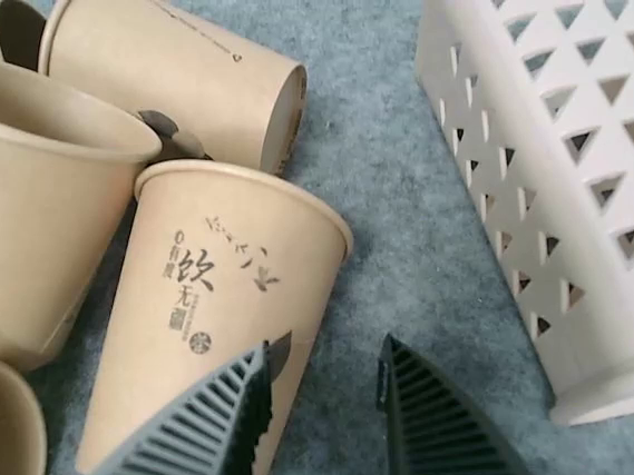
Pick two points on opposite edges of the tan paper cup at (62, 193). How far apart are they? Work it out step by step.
Physical size ≈ 8.3 cm
Endpoints: (62, 86), (62, 344)
Size in pixels = 344 − 86 = 258 px
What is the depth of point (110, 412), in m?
0.131
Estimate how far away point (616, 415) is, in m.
0.160
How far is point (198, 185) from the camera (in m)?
0.131
